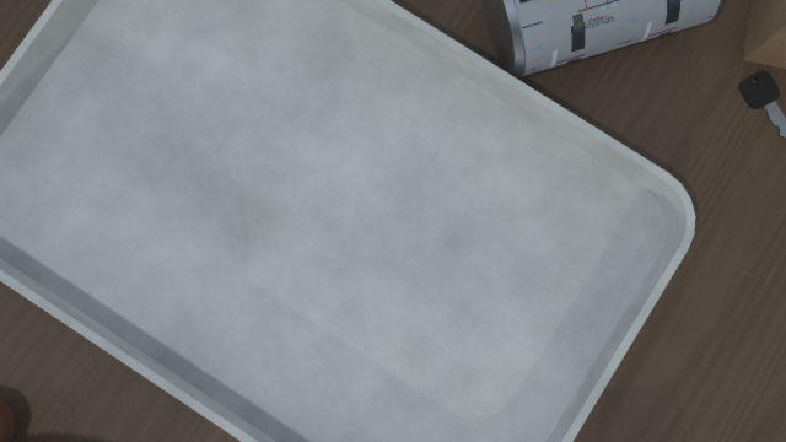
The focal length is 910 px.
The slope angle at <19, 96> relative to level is 90°.
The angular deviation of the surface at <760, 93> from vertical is 90°.
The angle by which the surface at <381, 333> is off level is 0°.
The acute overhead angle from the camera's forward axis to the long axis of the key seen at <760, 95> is 31°.
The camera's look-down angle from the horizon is 82°.
